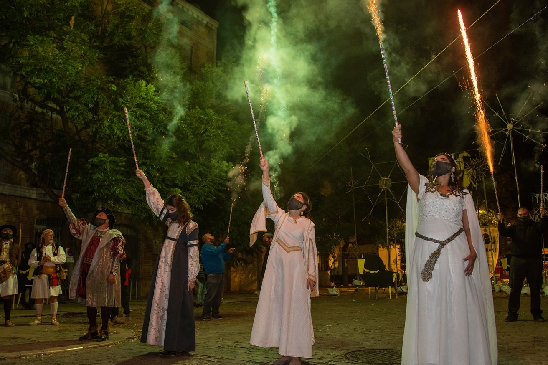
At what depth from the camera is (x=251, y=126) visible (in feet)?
76.5

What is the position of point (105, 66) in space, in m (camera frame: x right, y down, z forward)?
(-6.38, -4.40, 19.19)

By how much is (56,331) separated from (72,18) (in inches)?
446

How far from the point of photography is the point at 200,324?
1047cm

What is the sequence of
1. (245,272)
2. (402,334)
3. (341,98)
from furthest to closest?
(245,272), (341,98), (402,334)

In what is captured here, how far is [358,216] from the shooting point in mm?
30111

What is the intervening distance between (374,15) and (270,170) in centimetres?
1988

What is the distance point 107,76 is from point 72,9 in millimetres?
2290

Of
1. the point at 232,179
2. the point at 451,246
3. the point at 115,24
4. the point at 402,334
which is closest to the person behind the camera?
the point at 451,246

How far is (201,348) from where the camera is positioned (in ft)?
21.9

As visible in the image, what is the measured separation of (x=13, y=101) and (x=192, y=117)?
19.8 feet

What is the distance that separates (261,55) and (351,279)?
63.8 feet

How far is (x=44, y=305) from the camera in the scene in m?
17.1

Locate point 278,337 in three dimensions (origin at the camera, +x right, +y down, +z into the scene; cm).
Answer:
(6, 174, 558)

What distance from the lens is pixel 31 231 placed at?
2022 cm

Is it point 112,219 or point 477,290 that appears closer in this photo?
point 477,290

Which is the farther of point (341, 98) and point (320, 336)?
point (341, 98)

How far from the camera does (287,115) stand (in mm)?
26355

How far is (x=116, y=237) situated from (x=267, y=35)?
15.8 meters

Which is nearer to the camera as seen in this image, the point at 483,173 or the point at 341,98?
the point at 483,173

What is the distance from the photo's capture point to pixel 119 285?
7.74m

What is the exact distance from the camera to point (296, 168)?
2952 centimetres

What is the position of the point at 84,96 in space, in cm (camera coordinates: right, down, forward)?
(-564, -257, 1514)
